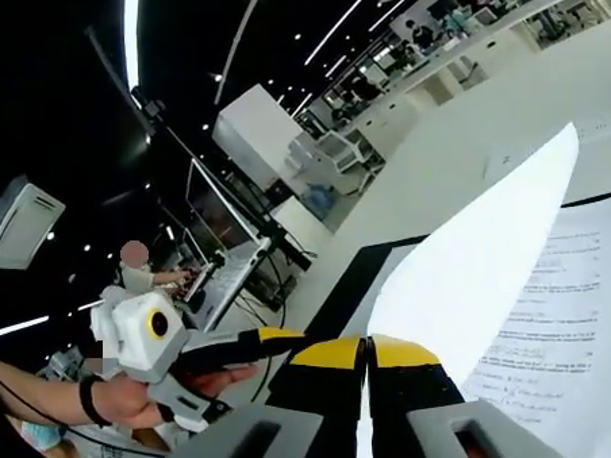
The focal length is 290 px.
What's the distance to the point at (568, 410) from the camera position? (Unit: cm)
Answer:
Roughly 8.9 cm
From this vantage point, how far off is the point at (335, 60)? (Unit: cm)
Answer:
Roughly 500.8 cm
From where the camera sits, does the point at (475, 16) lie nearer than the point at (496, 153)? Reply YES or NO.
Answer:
NO
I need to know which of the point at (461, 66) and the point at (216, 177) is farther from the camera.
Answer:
The point at (461, 66)
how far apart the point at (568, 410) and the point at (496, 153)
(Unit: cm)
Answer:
Roughly 41.8 cm
